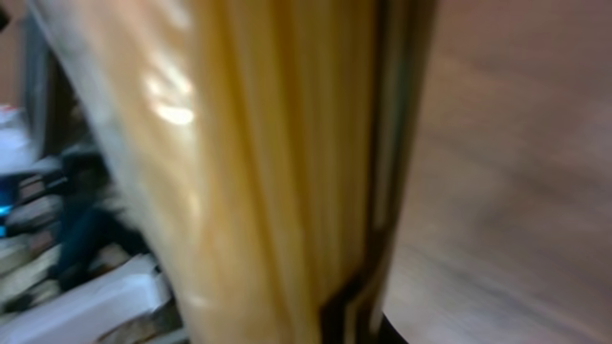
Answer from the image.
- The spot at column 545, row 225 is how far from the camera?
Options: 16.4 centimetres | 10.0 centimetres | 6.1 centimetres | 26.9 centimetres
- 26.9 centimetres
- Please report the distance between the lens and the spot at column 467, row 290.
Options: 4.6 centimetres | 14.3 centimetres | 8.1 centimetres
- 8.1 centimetres
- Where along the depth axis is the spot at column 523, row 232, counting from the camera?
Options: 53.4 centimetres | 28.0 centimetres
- 28.0 centimetres
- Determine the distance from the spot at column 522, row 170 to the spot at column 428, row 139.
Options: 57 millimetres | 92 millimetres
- 92 millimetres
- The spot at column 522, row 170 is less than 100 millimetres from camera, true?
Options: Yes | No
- No
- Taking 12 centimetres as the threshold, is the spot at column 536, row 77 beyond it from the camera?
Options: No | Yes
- Yes
